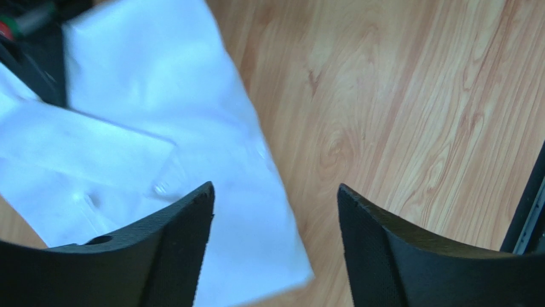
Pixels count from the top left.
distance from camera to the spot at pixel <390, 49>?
Roughly 9.5 in from the viewpoint.
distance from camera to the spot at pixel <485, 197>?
Roughly 9.6 in from the viewpoint.
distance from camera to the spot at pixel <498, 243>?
Roughly 9.7 in from the viewpoint.
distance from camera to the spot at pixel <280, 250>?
Roughly 10.7 in from the viewpoint.
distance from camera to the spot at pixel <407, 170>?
Roughly 9.8 in from the viewpoint.
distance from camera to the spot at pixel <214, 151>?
Roughly 10.4 in from the viewpoint.
